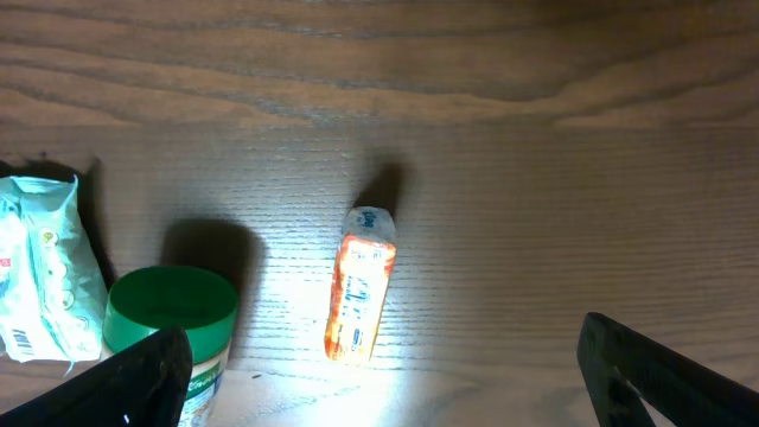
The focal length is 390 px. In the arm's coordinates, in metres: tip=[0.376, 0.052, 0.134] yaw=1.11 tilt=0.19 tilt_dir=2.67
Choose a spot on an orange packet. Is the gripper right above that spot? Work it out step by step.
Orange packet: pixel (364, 261)
Spot straight below the gripper: (376, 237)
Offset right in the picture ≈ -0.006 m
Offset up in the picture ≈ -0.011 m
Picture right, in the arm's axes = (cos(yaw), sin(yaw)) = (cos(1.11), sin(1.11)) = (0.445, 0.896)
Picture up, in the arm's axes = (-sin(yaw), cos(yaw)) = (-0.896, 0.445)
Move = offset right × picture right + offset up × picture up = -0.006 × (0.445, 0.896) + (-0.011) × (-0.896, 0.445) = (0.007, -0.010) m
Goal = tip + move = (0.376, 0.052) + (0.007, -0.010) = (0.383, 0.042) m
Distance to move = √(0.007² + (-0.010)²) = 0.012 m
Lined up (within 0.02 m)? 0.012 < 0.02, so yes
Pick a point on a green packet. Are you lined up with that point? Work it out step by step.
Green packet: pixel (51, 278)
Spot straight below the gripper: (376, 237)
Offset right in the picture ≈ -0.185 m
Offset up in the picture ≈ -0.032 m
Picture right, in the arm's axes = (cos(yaw), sin(yaw)) = (cos(1.11), sin(1.11)) = (0.445, 0.896)
Picture up, in the arm's axes = (-sin(yaw), cos(yaw)) = (-0.896, 0.445)
Move = offset right × picture right + offset up × picture up = -0.185 × (0.445, 0.896) + (-0.032) × (-0.896, 0.445) = (-0.054, -0.180) m
Goal = tip + move = (0.376, 0.052) + (-0.054, -0.180) = (0.322, -0.128) m
Distance to move = √((-0.054)² + (-0.180)²) = 0.188 m
Lined up (within 0.02 m)? 0.188 ≥ 0.02, so no
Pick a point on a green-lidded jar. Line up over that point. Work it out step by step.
Green-lidded jar: pixel (161, 297)
Spot straight below the gripper: (376, 237)
Offset right in the picture ≈ -0.117 m
Offset up in the picture ≈ -0.038 m
Picture right, in the arm's axes = (cos(yaw), sin(yaw)) = (cos(1.11), sin(1.11)) = (0.445, 0.896)
Picture up, in the arm's axes = (-sin(yaw), cos(yaw)) = (-0.896, 0.445)
Move = offset right × picture right + offset up × picture up = -0.117 × (0.445, 0.896) + (-0.038) × (-0.896, 0.445) = (-0.018, -0.122) m
Goal = tip + move = (0.376, 0.052) + (-0.018, -0.122) = (0.358, -0.070) m
Distance to move = √((-0.018)² + (-0.122)²) = 0.123 m
Lined up already (within 0.02 m)? 0.123 ≥ 0.02, so no
